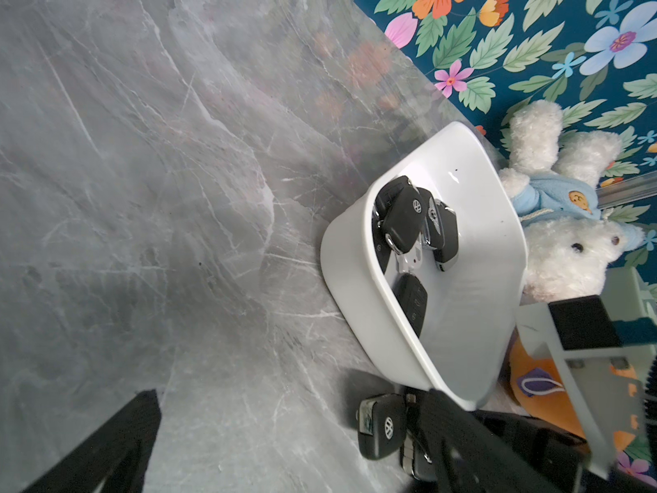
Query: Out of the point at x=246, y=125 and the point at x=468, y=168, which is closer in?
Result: I'd say the point at x=246, y=125.
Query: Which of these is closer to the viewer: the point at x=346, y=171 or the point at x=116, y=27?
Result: The point at x=116, y=27 is the nearer one.
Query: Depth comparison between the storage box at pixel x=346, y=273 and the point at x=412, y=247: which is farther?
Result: the point at x=412, y=247
